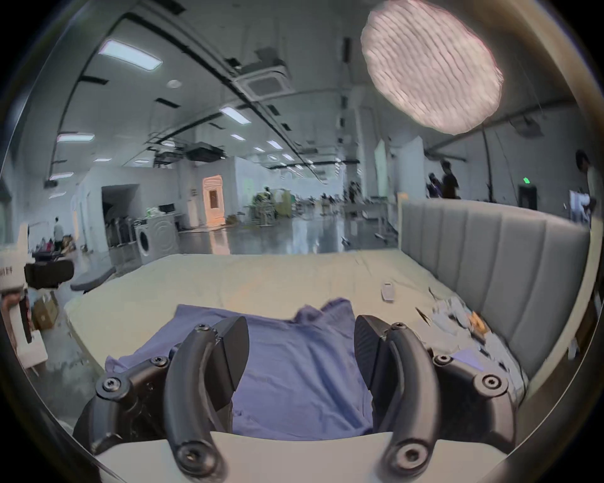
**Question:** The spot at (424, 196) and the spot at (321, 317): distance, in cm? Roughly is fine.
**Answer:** About 265 cm apart.

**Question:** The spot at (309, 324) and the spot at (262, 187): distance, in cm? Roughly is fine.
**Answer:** About 768 cm apart.

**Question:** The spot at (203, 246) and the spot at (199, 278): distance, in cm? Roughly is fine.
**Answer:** About 360 cm apart.

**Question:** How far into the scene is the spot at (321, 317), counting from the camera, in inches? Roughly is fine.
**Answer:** 20 in or so.

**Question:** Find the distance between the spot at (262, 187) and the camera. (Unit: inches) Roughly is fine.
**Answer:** The spot at (262, 187) sits about 294 in away.

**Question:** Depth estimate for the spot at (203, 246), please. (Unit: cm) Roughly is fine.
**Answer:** 395 cm or so.

